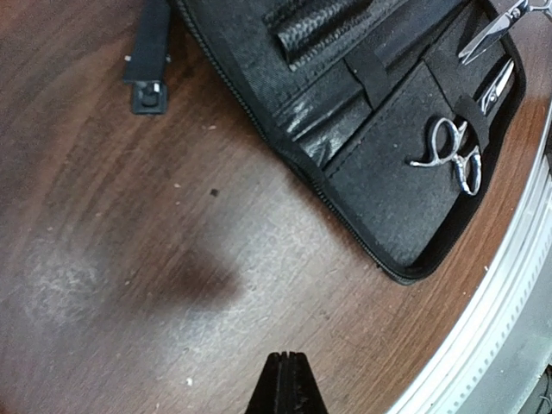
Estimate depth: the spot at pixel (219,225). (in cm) Estimated at 11.6 cm.
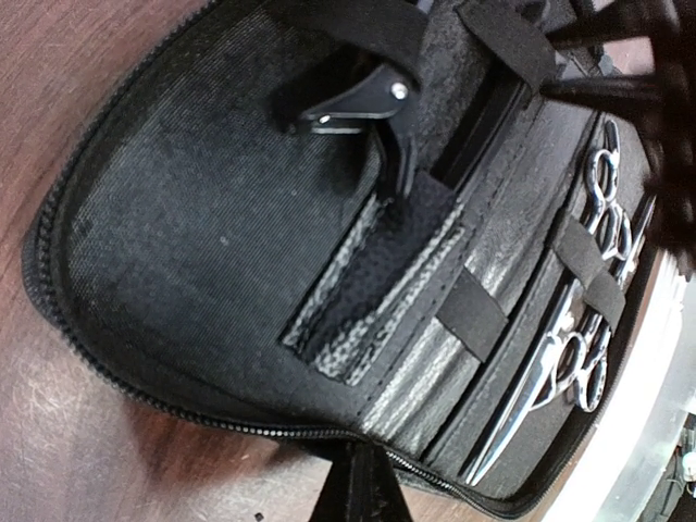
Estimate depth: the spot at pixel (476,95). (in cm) Estimated at 9.9 cm.
